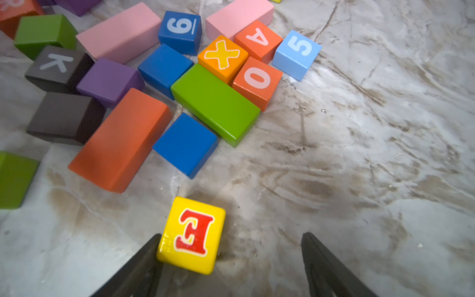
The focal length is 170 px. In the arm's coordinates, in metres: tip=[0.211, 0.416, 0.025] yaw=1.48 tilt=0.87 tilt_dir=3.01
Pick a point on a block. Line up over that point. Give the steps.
Block: pixel (257, 38)
Spot straight below the gripper: (234, 241)
Error right in the picture ≈ 0.017 m
Error up in the picture ≈ 0.140 m
Picture right, in the arm's axes = (cos(yaw), sin(yaw)) = (cos(1.48), sin(1.48)) = (0.091, 0.996)
Picture up, in the arm's axes = (-sin(yaw), cos(yaw)) = (-0.996, 0.091)
Move = error right × picture right + error up × picture up = 0.017 × (0.091, 0.996) + 0.140 × (-0.996, 0.091) = (-0.138, 0.030) m
Goal = tip + move = (0.211, 0.416) + (-0.138, 0.030) = (0.073, 0.446) m
Length of the move = √((-0.138)² + 0.030²) = 0.141 m
Lined up to begin with (within 0.02 m)? 0.141 ≥ 0.02, so no
